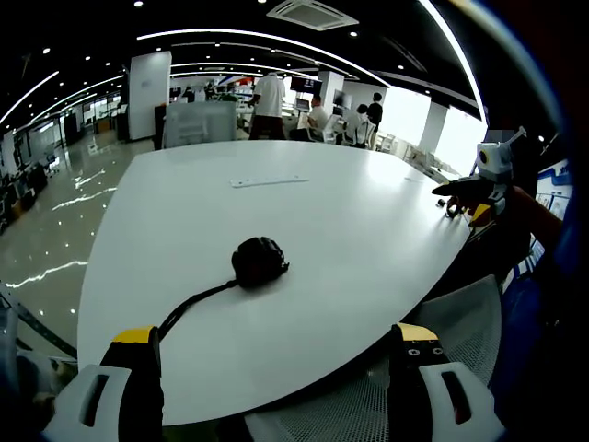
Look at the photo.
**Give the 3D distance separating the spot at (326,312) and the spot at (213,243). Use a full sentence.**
The distance of the spot at (326,312) from the spot at (213,243) is about 26.8 cm.

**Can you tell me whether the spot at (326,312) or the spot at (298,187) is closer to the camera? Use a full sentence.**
Of the spot at (326,312) and the spot at (298,187), the camera is closer to the spot at (326,312).

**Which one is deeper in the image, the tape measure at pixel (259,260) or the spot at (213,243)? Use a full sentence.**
Checking the spot at (213,243) against the tape measure at pixel (259,260), the farther from the camera turns out to be the spot at (213,243).

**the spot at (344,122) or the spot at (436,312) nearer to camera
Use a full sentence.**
Between the spot at (436,312) and the spot at (344,122), the nearer to the camera turns out to be the spot at (436,312).

